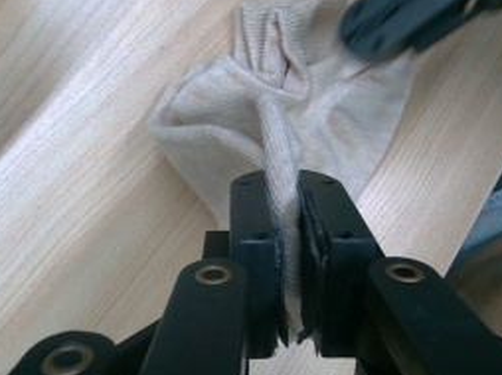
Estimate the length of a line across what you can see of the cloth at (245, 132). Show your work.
Physical span ≈ 9.4 cm
Opposite edges: (165, 93), (362, 189)
Span in the image = sqrt((362 - 165)^2 + (189 - 93)^2) = 219 px
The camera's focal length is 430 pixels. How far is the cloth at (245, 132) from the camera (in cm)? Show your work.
Distance = focal length * physical span / span in the image = 430 * 9.4 / 219 = 18.5 cm
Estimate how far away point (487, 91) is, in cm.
21.9
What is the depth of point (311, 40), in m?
0.189
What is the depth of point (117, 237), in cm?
16.4
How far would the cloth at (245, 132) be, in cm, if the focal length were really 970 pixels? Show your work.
Distance = focal length * physical span / span in the image = 970 * 9.4 / 219 = 41.6 cm
